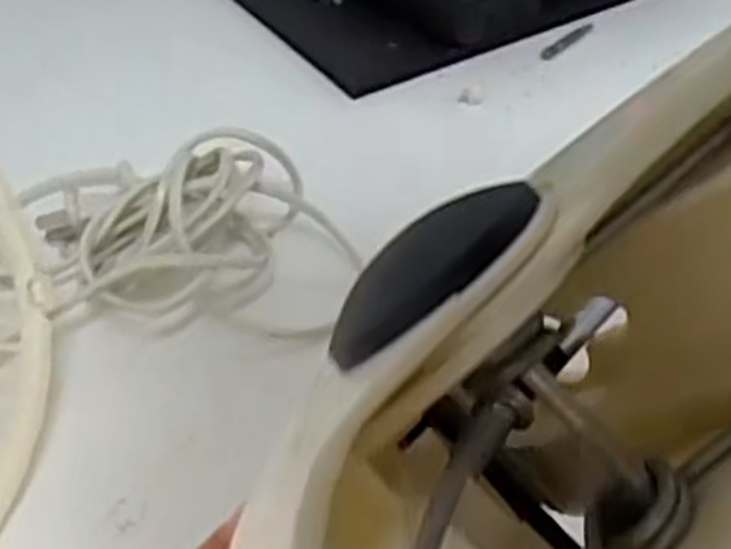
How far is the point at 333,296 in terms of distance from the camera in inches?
16.33

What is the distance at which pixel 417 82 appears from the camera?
0.552 m

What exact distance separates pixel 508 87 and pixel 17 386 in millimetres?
309

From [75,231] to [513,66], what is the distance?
25.9 centimetres

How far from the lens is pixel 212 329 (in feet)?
1.358

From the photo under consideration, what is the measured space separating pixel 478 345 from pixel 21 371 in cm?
28.1

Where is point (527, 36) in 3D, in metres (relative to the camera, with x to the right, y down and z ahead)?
(0.097, -0.141, 0.583)

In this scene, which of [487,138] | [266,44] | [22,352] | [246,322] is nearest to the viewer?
[22,352]

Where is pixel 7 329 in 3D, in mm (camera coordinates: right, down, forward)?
(-124, 19, 358)

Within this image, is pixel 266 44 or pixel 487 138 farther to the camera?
pixel 266 44

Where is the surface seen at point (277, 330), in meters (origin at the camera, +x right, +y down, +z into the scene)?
(-0.034, 0.022, 0.403)

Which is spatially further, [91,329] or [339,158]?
[339,158]

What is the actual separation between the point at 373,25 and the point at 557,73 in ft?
0.368

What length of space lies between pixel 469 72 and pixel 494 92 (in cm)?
2.2

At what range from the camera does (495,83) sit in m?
0.545

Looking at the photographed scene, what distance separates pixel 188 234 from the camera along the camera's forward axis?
0.389 meters

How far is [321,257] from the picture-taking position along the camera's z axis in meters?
0.442

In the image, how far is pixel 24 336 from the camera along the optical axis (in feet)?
1.165

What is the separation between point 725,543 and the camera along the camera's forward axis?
0.119 metres

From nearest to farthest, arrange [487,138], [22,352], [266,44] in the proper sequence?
[22,352], [487,138], [266,44]

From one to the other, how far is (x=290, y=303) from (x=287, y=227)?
0.173ft

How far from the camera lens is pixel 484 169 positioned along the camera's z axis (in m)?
0.562
